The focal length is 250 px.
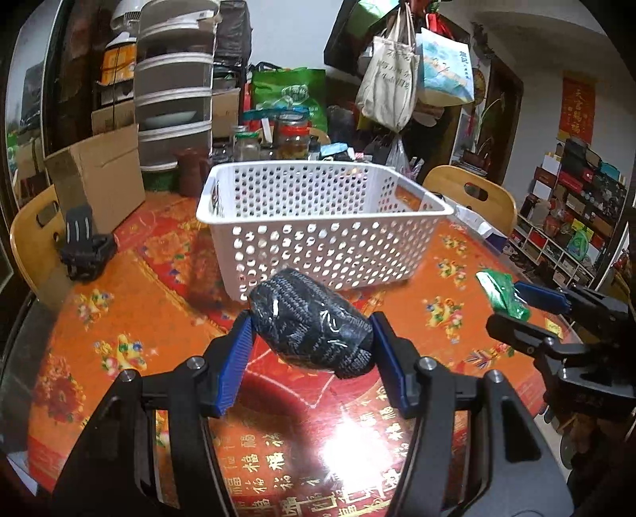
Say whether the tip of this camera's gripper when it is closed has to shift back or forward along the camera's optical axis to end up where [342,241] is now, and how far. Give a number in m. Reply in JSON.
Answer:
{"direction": "forward", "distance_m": 0.116}

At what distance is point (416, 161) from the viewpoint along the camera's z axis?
101.9cm

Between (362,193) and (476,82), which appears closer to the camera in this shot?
(362,193)

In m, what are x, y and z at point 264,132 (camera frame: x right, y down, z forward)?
(-0.217, -0.551, 1.027)

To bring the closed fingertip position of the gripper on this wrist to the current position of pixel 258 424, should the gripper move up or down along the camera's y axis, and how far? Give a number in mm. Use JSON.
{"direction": "down", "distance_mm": 116}

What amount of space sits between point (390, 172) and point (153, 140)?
581mm

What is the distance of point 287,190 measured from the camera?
0.411m

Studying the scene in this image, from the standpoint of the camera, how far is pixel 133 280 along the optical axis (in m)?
0.291

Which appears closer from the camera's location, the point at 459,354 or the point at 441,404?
the point at 441,404

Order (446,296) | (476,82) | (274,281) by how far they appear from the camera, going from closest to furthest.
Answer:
(274,281) < (446,296) < (476,82)

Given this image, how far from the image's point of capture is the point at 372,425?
17.6 cm

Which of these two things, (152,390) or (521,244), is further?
(521,244)

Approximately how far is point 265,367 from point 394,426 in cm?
14.0

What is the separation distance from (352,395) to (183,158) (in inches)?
22.37

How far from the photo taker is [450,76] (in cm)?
66.1

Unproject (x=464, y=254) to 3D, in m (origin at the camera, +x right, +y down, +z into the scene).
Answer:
(0.314, 0.007, 0.433)

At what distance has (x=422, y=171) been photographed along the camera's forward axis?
106.0 cm

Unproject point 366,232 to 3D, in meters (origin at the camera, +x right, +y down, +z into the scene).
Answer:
(0.057, -0.020, 0.248)

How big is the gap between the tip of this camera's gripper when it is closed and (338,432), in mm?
133

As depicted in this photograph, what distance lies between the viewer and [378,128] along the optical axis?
105.6 centimetres

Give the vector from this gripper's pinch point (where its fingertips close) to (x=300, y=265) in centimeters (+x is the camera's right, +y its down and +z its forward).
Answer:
(-1.1, -2.1, 12.4)

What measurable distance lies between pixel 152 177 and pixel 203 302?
0.490 meters

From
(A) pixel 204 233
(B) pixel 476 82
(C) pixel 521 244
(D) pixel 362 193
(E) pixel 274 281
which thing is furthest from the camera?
(C) pixel 521 244

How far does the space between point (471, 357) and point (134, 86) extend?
2.951ft

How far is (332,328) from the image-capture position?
0.103 meters

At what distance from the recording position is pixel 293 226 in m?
0.221

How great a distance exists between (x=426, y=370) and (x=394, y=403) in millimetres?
16
